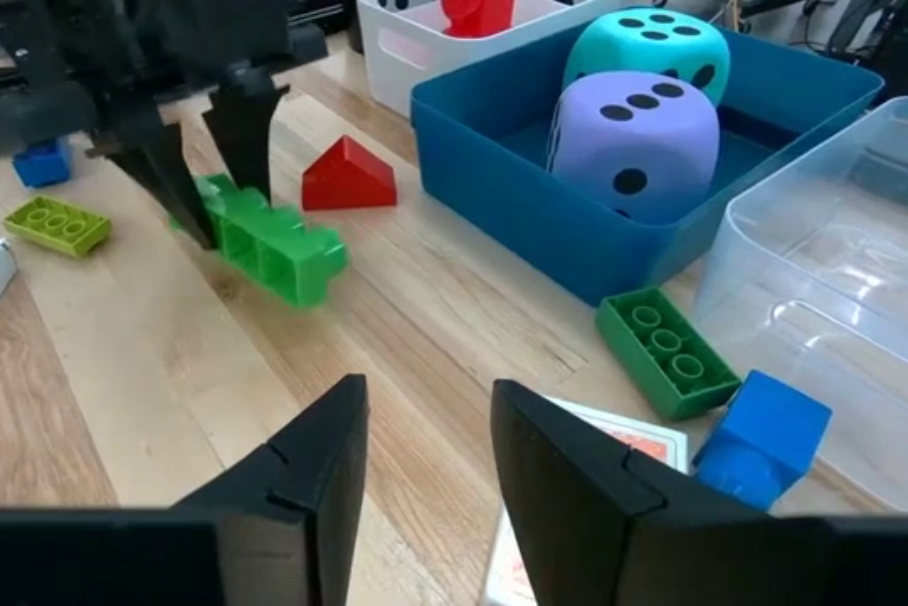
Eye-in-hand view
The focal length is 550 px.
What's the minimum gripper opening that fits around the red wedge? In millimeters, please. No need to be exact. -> about 62 mm
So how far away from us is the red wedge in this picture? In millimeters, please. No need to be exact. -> about 357 mm
